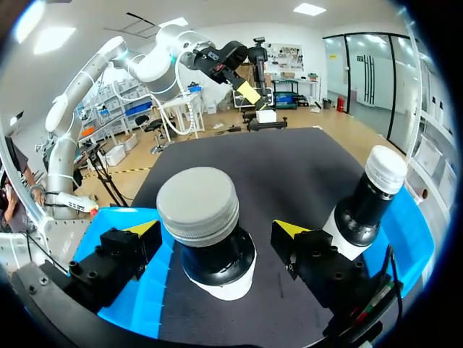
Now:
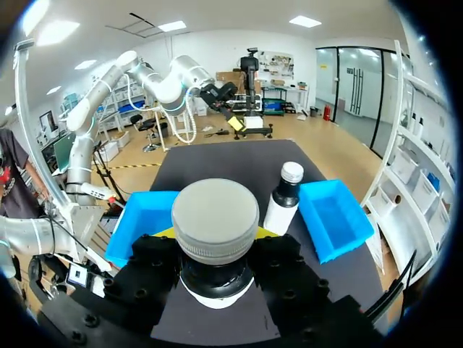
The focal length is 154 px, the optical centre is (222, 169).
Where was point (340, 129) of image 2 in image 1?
[355, 120]
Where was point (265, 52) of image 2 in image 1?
[273, 44]
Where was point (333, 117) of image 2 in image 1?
[346, 108]
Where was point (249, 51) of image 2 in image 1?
[256, 41]
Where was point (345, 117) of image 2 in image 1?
[359, 108]
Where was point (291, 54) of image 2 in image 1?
[298, 44]
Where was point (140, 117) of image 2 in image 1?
[146, 118]
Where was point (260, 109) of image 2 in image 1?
[271, 103]
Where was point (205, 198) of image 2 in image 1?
moved
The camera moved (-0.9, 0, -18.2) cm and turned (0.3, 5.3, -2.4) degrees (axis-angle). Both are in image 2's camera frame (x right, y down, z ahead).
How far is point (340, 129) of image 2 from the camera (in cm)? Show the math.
In image 1: (355, 120)
Lens distortion: too large to triangulate
Depth by eye ≈ 292.3 cm
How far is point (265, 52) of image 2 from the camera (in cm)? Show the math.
In image 1: (273, 44)
Lens distortion: too large to triangulate
Depth by eye ≈ 324.1 cm
